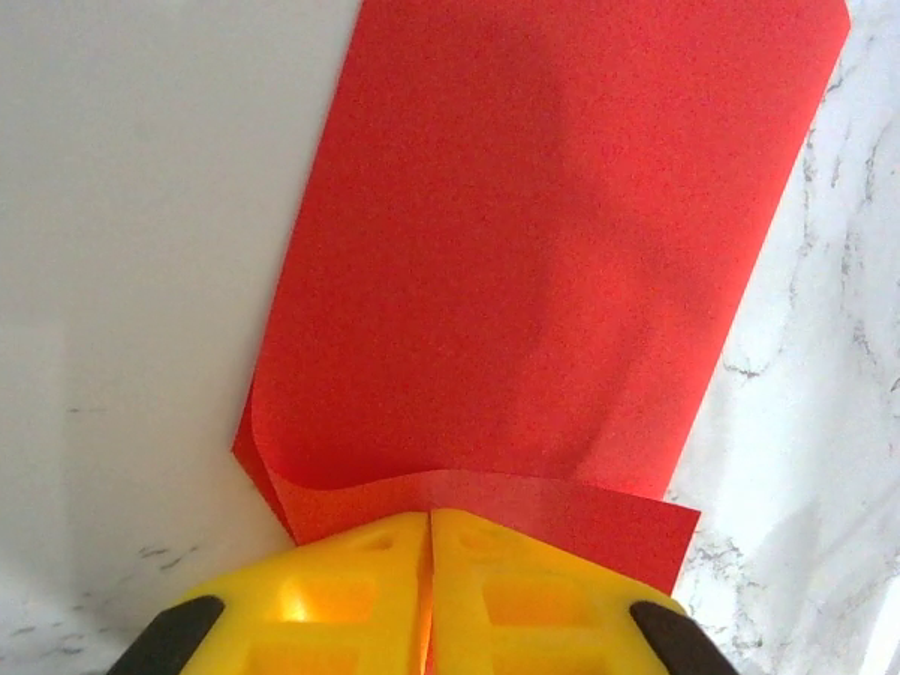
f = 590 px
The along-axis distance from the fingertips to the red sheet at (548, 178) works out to 1.8cm.
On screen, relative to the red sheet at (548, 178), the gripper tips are lower.
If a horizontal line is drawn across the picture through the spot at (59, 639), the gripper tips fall above it.
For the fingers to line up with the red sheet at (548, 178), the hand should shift 1.7cm to the right.
